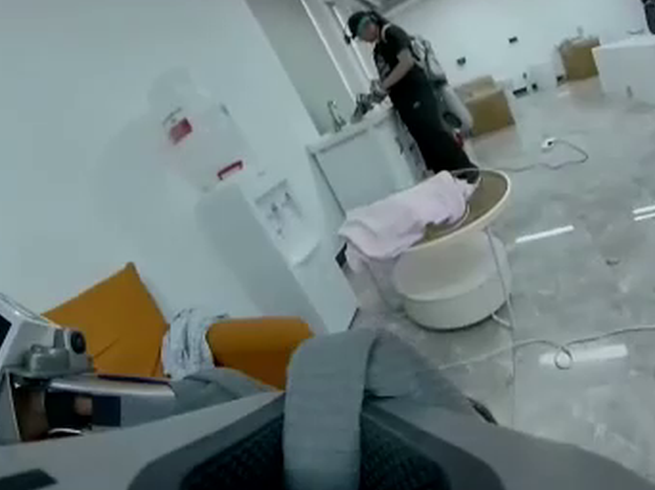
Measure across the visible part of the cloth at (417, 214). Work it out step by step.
True span ~ 39.8 cm
Opposite edges: (349, 244), (472, 191)
Span in pixels = sqrt((472 - 349)**2 + (244 - 191)**2) = 134 px
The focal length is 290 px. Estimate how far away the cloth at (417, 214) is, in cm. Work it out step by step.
Depth = focal length * true span / span in pixels = 290 * 39.8 / 134 = 86.1 cm
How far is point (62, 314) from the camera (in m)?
0.618
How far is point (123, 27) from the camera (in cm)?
94.7
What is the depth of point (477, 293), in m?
0.874
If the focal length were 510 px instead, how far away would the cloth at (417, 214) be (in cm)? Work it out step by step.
Depth = focal length * true span / span in pixels = 510 * 39.8 / 134 = 151.5 cm
